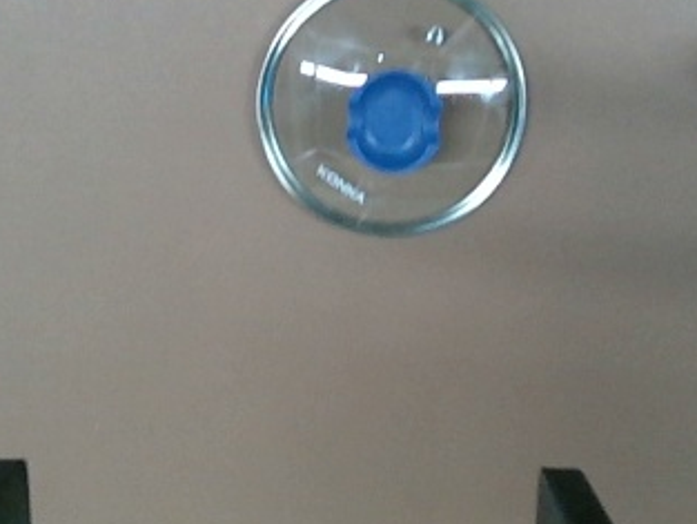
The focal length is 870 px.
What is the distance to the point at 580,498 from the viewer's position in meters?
0.14

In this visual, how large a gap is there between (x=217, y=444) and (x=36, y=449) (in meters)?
0.13

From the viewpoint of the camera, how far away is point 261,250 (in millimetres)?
588

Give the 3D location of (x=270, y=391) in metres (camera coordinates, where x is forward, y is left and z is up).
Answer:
(0.622, 0.056, -0.091)

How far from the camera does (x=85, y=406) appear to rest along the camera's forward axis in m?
0.62

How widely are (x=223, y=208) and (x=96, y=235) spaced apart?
0.09m

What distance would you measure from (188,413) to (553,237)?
28.5cm

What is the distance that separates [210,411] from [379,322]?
0.14 metres

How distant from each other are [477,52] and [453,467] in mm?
298

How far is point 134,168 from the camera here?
1.866 feet

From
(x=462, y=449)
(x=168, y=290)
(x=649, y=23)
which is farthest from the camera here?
(x=462, y=449)

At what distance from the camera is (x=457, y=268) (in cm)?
59.4

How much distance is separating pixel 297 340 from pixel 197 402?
0.09m

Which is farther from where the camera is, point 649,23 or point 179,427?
point 179,427

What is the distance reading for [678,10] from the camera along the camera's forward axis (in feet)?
1.77

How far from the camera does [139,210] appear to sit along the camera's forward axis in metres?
0.58

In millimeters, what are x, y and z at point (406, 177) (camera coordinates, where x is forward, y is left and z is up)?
(572, -38, 57)

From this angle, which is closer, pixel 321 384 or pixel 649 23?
pixel 649 23

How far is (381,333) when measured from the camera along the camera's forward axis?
0.61 m

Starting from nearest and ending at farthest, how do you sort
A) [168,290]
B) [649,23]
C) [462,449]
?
[649,23]
[168,290]
[462,449]

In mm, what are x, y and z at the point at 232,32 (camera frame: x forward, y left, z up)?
(541, 74, 147)

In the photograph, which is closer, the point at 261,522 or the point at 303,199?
the point at 303,199

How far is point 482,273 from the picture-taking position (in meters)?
0.59
